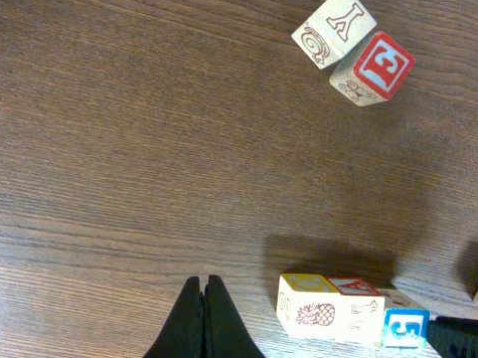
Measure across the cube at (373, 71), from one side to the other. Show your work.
Actual span ≈ 3.4 cm
Edges: (351, 52), (395, 90)
Apparent span = sqrt((395 - 351)^2 + (90 - 52)^2) = 58 px
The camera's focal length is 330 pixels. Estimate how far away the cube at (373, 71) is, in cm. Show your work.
Distance from the camera = focal length * actual span / apparent span = 330 * 3.4 / 58 = 19.3 cm
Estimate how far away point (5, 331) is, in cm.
21.6
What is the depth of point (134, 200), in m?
0.22
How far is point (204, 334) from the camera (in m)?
0.07
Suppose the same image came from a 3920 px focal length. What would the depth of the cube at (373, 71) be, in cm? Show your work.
Distance from the camera = focal length * actual span / apparent span = 3920 * 3.4 / 58 = 229.8 cm
